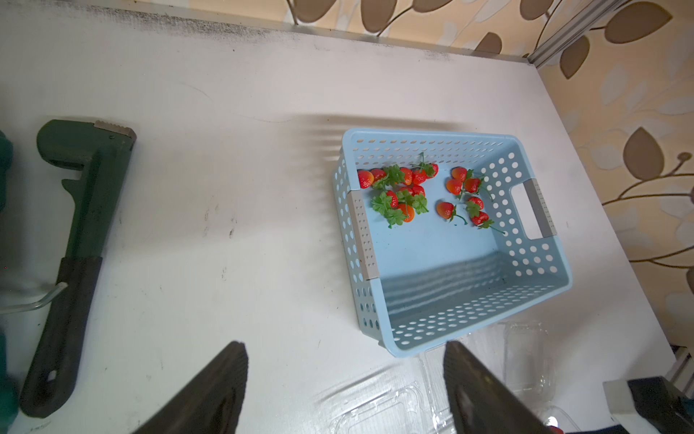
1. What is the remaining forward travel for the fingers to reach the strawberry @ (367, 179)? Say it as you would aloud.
twenty-five centimetres
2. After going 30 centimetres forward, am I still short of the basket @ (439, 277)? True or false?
false
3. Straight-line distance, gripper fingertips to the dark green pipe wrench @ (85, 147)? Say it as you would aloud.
twenty-eight centimetres
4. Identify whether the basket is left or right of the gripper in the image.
right
